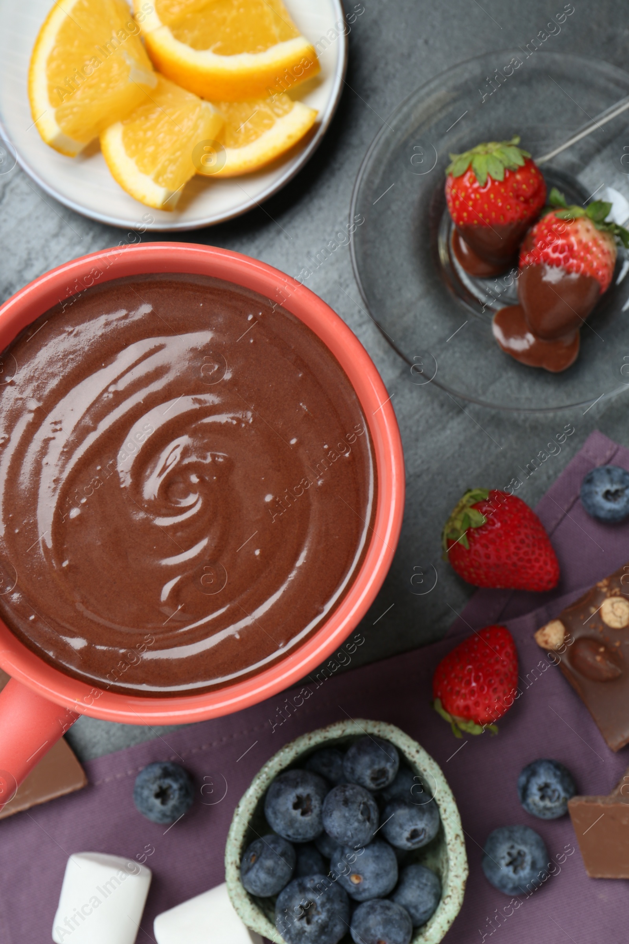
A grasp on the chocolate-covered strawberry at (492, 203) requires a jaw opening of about 2.5 centimeters.
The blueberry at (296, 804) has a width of 1.5 centimeters.
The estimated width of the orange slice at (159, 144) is 3.1 centimeters.
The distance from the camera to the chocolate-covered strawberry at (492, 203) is 29.4 centimeters.
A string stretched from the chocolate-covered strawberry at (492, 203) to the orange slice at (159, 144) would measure 8.9 centimeters.
